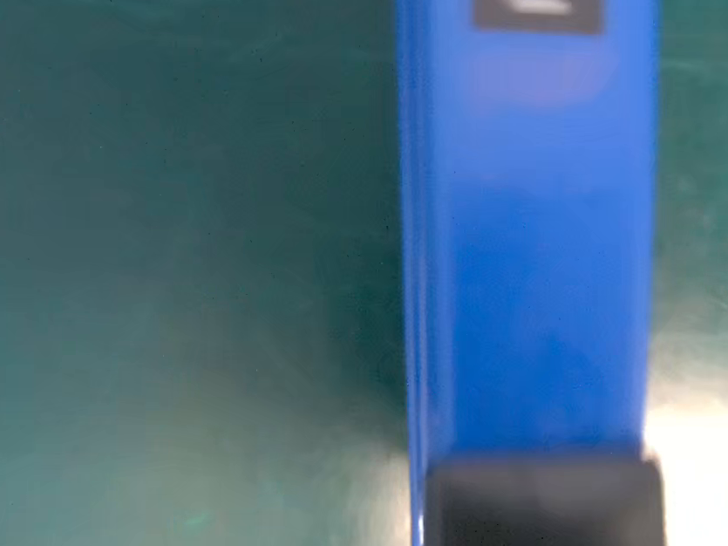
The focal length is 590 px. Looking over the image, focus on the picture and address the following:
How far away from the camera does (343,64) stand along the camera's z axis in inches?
3.99

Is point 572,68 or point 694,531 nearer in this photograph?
point 572,68

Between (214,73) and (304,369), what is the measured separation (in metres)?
0.049

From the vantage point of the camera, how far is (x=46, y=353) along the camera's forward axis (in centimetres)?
12.3

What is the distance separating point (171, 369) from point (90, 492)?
3.0 cm

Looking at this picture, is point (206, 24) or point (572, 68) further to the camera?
point (206, 24)

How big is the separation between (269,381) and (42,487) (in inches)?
1.90

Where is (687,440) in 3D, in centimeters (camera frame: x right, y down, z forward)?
(6.7, 3.3, 10.8)

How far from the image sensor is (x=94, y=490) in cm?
13.0

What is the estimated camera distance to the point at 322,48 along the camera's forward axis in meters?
0.101

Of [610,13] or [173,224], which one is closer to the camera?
[610,13]

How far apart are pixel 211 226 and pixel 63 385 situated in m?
0.040

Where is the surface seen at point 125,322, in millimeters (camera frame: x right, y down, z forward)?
(-39, 9, 119)

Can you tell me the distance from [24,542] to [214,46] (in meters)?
0.098

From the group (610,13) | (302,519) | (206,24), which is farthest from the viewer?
(302,519)

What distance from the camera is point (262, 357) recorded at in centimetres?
11.7

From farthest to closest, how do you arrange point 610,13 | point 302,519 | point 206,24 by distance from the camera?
point 302,519 → point 206,24 → point 610,13

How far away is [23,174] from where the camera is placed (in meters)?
0.115

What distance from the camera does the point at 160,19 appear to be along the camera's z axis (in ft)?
0.343

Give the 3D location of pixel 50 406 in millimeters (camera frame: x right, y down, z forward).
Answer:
(-54, 24, 126)

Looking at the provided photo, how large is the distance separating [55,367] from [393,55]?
8.0cm

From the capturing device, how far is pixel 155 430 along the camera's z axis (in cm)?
12.4

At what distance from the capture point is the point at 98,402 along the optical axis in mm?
124
